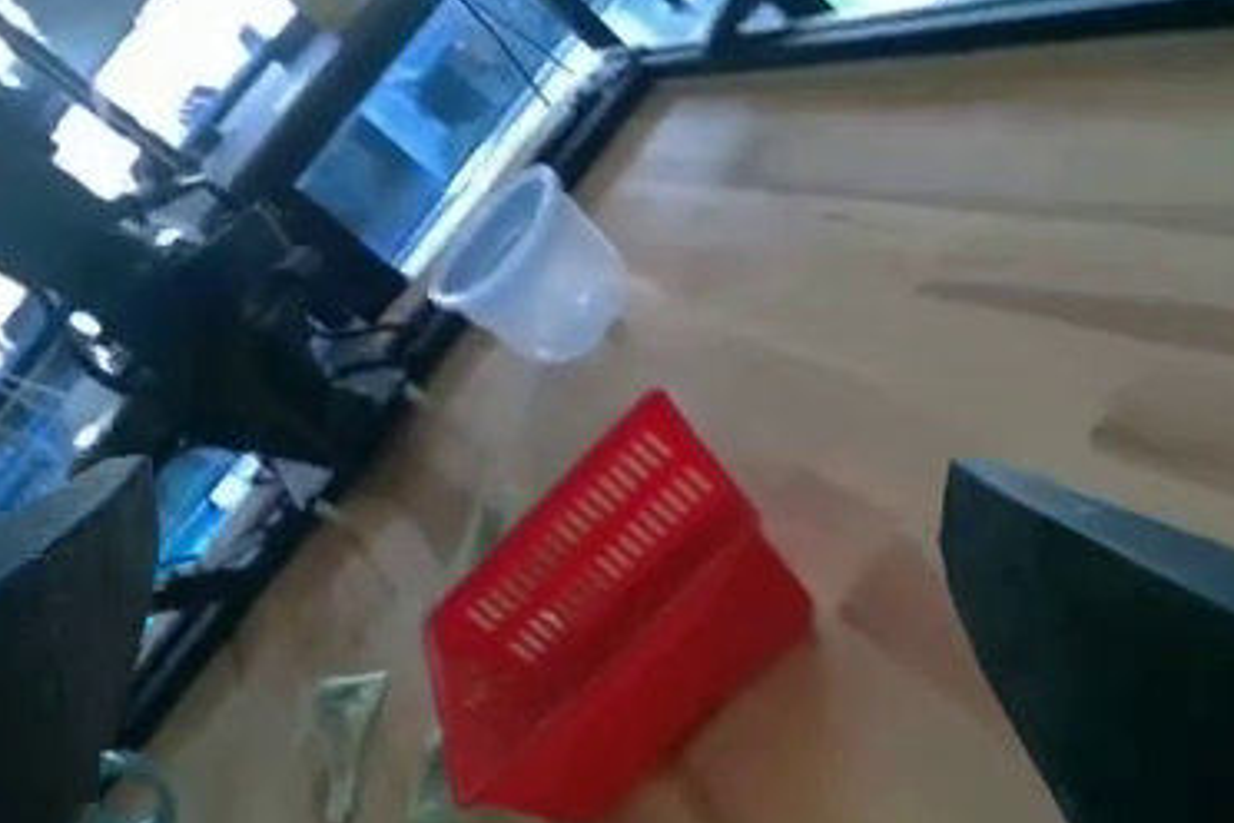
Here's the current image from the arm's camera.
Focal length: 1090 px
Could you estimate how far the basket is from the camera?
47.2 centimeters
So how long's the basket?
16.5 centimeters
